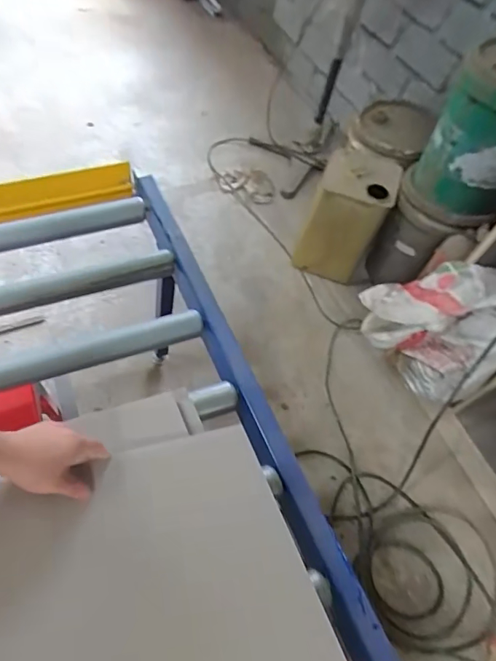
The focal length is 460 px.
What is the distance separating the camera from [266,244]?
190.2 cm

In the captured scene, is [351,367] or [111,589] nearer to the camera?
[111,589]

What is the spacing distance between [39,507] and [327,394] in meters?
1.186

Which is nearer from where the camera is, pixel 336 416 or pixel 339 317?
pixel 336 416

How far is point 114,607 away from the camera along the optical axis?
0.431 m

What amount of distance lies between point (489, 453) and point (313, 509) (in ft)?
3.263

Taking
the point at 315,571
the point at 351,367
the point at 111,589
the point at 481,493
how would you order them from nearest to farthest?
1. the point at 111,589
2. the point at 315,571
3. the point at 481,493
4. the point at 351,367

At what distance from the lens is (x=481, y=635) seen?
1216mm

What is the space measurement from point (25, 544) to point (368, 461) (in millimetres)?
1136

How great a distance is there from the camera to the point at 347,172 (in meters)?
1.614

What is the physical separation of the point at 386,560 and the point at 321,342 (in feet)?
2.340

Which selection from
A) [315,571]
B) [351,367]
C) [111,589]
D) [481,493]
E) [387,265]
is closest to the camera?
[111,589]

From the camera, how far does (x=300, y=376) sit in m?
1.585

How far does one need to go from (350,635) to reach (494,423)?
1.066m

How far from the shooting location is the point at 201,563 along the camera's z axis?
48.4 cm

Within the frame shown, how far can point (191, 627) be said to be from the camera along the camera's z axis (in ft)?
1.460

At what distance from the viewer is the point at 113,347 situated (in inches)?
33.39

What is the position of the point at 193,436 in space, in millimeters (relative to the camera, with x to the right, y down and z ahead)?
(-76, 142, 586)

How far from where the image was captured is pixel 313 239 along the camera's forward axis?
1.711 meters

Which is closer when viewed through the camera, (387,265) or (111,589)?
(111,589)

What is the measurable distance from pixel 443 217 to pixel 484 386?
536 millimetres

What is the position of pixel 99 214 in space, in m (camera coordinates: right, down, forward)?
(-0.341, -0.256, 1.009)

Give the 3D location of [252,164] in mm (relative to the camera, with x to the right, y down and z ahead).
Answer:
(-8, -688, 2047)
